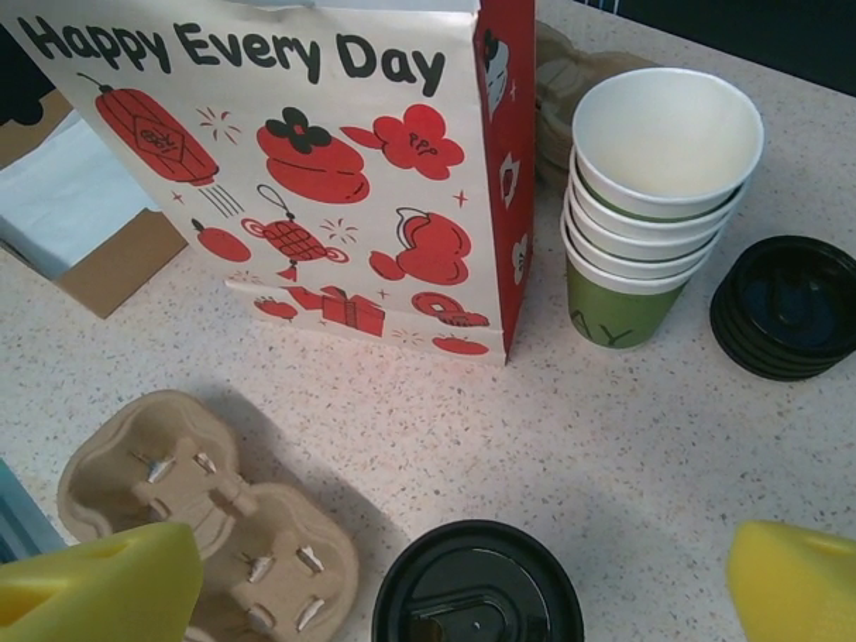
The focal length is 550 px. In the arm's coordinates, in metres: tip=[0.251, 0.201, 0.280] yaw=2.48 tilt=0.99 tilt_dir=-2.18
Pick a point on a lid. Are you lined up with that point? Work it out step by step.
Lid: at (474, 600)
Spot straight below the gripper: (494, 616)
Offset right in the picture ~ -0.007 m
Offset up in the picture ~ 0.006 m
Picture right, in the arm's axes = (cos(yaw), sin(yaw)) = (cos(2.48), sin(2.48)) = (-0.789, 0.614)
Picture up, in the arm's axes = (-sin(yaw), cos(yaw)) = (-0.614, -0.789)
Move = offset right * picture right + offset up * picture up = -0.007 * (-0.789, 0.614) + 0.006 * (-0.614, -0.789) = (0.002, -0.009) m
Goal = tip + move = (0.251, 0.201) + (0.002, -0.009) = (0.253, 0.192) m
Distance to move = sqrt(0.002**2 + (-0.009)**2) = 0.009 m
Lined up (within 0.02 m)? 0.009 < 0.02, so yes
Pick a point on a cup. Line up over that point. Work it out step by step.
Cup: at (669, 140)
Spot straight below the gripper: (494, 616)
Offset right in the picture ~ 0.107 m
Offset up in the picture ~ 0.228 m
Picture right, in the arm's axes = (cos(yaw), sin(yaw)) = (cos(2.48), sin(2.48)) = (-0.789, 0.614)
Picture up, in the arm's axes = (-sin(yaw), cos(yaw)) = (-0.614, -0.789)
Move = offset right * picture right + offset up * picture up = 0.107 * (-0.789, 0.614) + 0.228 * (-0.614, -0.789) = (-0.224, -0.114) m
Goal = tip + move = (0.251, 0.201) + (-0.224, -0.114) = (0.027, 0.087) m
Distance to move = sqrt((-0.224)**2 + (-0.114)**2) = 0.251 m
Already lined up (within 0.02 m)? 0.251 >= 0.02, so no
